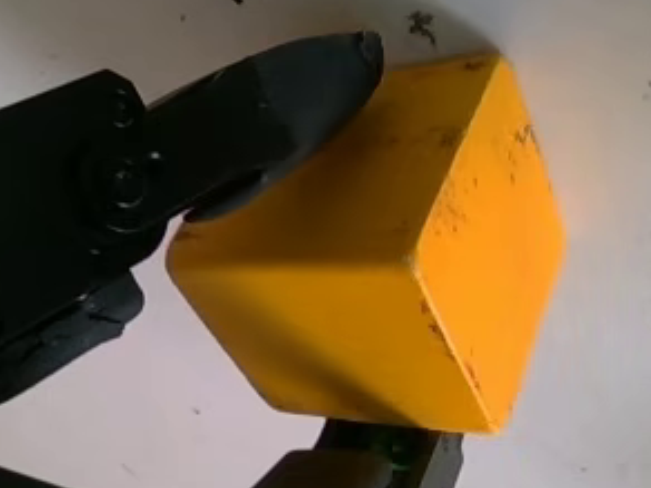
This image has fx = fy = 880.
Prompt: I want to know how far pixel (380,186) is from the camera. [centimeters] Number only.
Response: 12.7

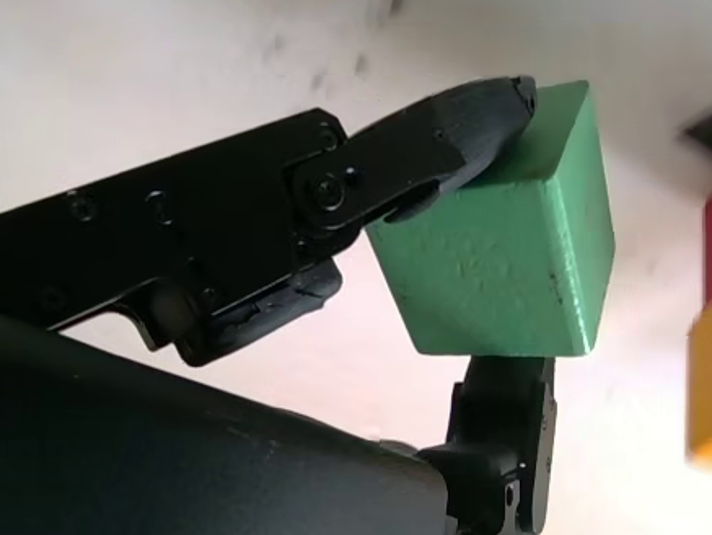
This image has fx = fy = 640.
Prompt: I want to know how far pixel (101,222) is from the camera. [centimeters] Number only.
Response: 7.8

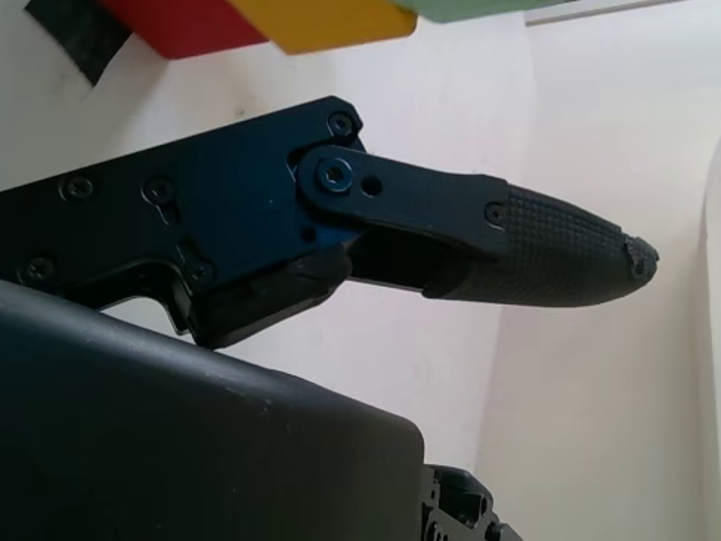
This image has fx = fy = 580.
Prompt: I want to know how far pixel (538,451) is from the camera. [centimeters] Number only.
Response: 76.3

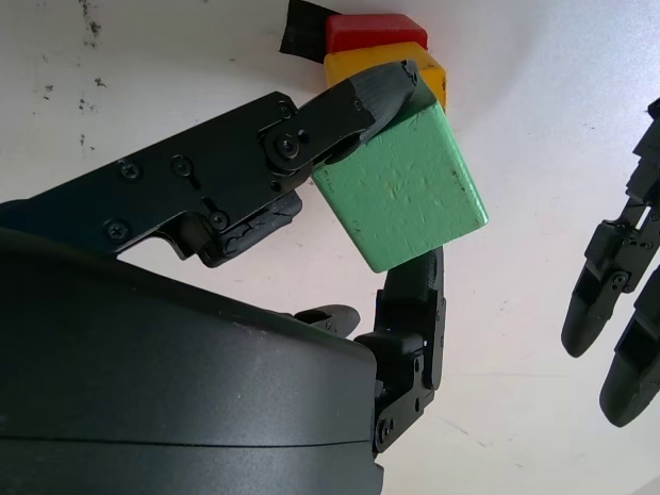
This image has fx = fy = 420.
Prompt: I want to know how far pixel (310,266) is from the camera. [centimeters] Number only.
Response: 35.0

